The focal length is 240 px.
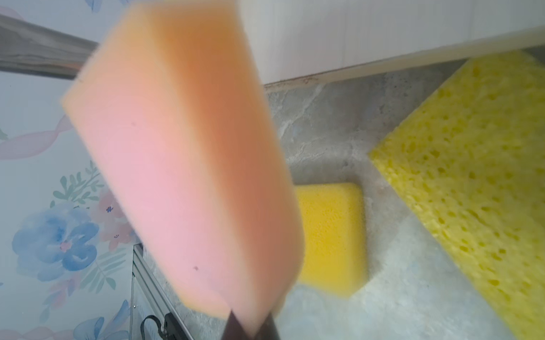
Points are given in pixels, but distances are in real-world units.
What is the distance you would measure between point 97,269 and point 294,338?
0.507 m

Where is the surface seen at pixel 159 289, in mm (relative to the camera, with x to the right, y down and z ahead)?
(-221, 217, 446)

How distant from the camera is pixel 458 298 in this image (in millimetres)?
144

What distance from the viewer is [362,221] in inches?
6.78

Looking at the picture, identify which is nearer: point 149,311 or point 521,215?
point 521,215

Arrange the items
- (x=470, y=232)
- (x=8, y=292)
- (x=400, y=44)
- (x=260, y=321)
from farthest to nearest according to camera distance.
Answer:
(x=8, y=292) > (x=470, y=232) > (x=400, y=44) > (x=260, y=321)

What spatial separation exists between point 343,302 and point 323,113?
0.139 m

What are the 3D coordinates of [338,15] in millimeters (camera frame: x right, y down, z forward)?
(30, -68, 116)

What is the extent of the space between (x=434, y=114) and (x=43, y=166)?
21.97 inches

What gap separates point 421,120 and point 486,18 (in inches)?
2.41

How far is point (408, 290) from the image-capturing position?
0.161 meters

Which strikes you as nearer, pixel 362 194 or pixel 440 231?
pixel 440 231

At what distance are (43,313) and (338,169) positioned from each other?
2.121 ft

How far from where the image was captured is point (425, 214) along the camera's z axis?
5.49 inches

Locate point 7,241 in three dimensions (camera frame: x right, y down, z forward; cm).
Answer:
(-46.7, 11.8, 37.9)

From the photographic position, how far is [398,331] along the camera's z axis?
0.166 metres

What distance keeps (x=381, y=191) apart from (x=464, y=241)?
0.166 ft

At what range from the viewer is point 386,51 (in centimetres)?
10.3

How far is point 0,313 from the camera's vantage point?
1.303 feet

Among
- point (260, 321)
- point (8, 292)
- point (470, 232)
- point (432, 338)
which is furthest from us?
point (8, 292)

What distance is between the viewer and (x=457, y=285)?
5.69 inches

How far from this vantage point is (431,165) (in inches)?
5.40
